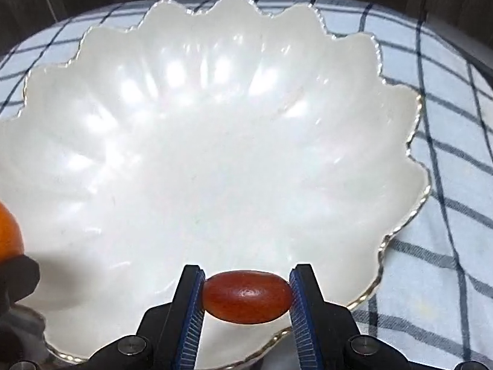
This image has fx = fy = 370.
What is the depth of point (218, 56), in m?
0.297
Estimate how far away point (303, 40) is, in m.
0.267
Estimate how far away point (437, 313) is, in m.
0.181
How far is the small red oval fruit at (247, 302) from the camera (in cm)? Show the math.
True size ≈ 1.8 cm
Endpoints: (247, 270), (247, 325)
Apparent size = 325 - 270 = 55 px
Distance from the camera = focal length × true size / apparent size = 370 × 1.8 / 55 = 12.1 cm
